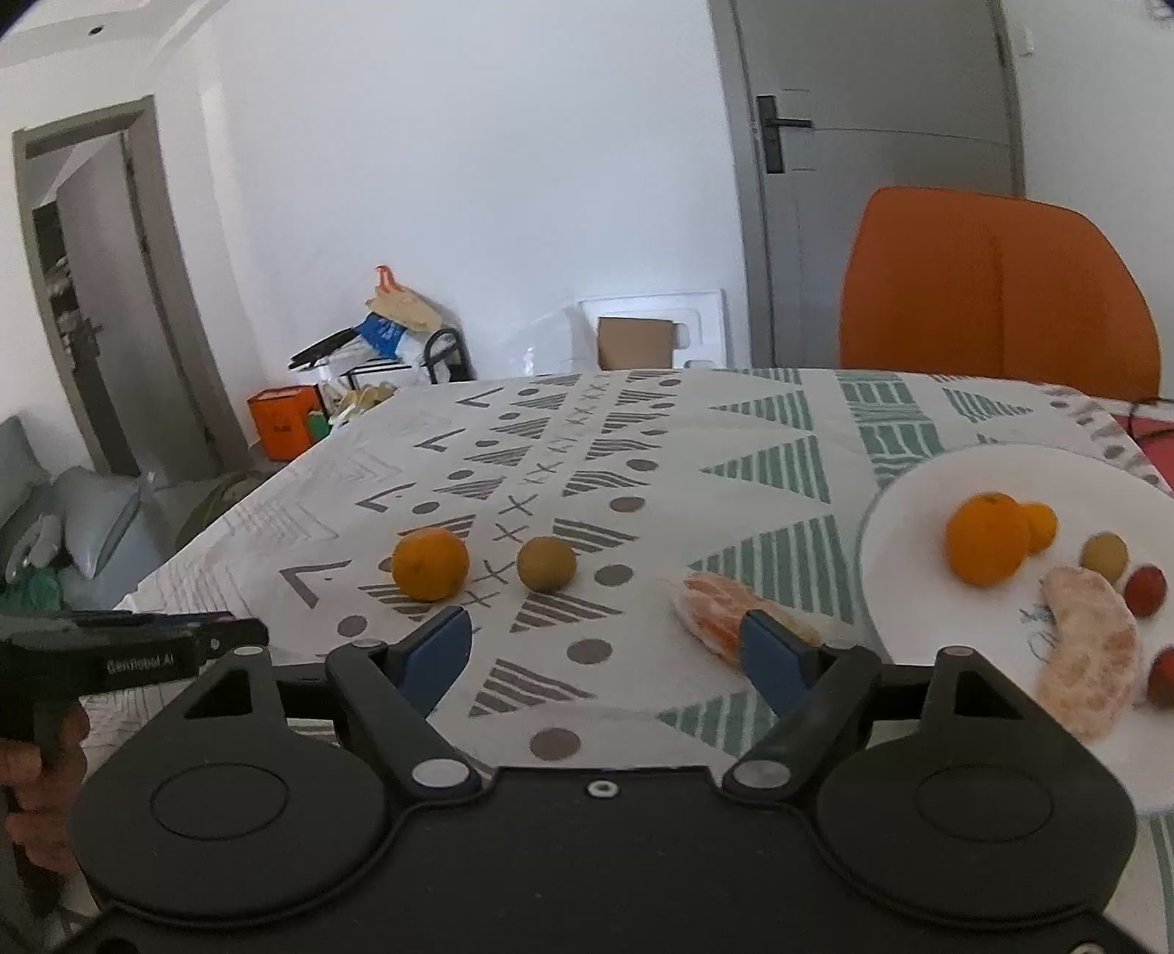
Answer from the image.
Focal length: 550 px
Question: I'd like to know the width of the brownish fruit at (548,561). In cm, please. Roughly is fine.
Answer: 3cm.

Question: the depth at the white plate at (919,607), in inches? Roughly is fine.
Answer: 7in.

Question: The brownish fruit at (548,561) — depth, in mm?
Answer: 251mm.

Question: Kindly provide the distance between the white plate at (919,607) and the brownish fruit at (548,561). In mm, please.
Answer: 162mm.

